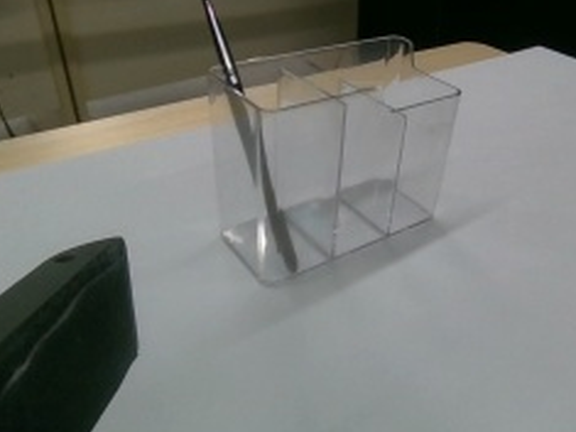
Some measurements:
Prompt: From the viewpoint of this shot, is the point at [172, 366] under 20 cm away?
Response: no

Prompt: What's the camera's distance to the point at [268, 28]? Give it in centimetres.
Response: 172.0 cm

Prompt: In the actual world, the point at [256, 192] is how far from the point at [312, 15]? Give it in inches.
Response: 66.2 in

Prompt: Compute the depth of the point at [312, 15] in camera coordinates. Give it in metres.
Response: 1.796 m

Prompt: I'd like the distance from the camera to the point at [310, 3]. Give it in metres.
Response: 1.767 m

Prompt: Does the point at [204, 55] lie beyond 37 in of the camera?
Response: yes

